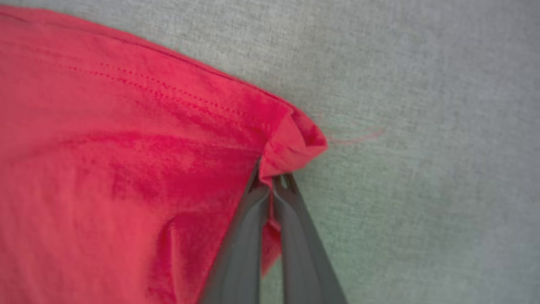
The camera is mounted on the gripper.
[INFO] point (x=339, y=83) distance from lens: 90 mm.
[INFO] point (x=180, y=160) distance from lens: 88 mm.
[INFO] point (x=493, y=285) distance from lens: 118 mm.
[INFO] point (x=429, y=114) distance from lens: 94 mm.
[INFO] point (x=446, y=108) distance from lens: 94 mm.
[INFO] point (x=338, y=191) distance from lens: 97 mm.
